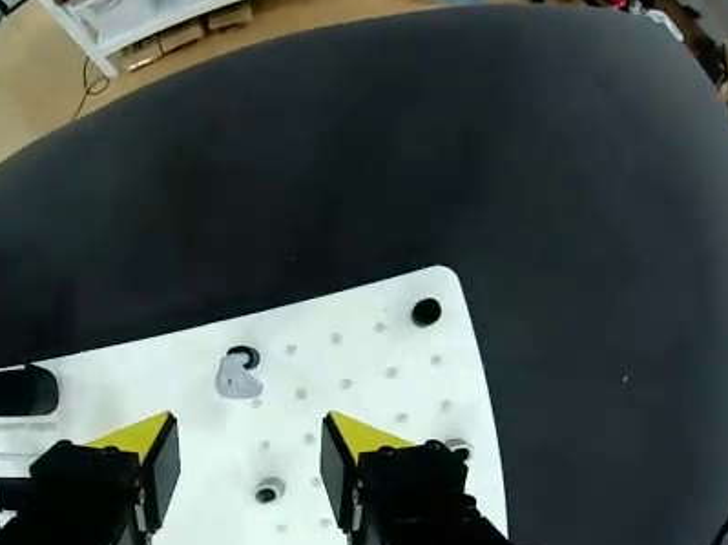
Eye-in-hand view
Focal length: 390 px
Which is farther from the spot the photo was taken from, the spot at 196,57 or the spot at 117,349? The spot at 196,57 is more distant.
Which one's further back, the spot at 435,48 or the small grey earbud at 239,378? The farther one is the spot at 435,48.
Does the spot at 15,473 sit beyond the 10 cm mark from the camera? Yes or no? yes
depth from camera for the spot at 486,236
(Unit: centimetres) It's roughly 17.9 cm from the lens.
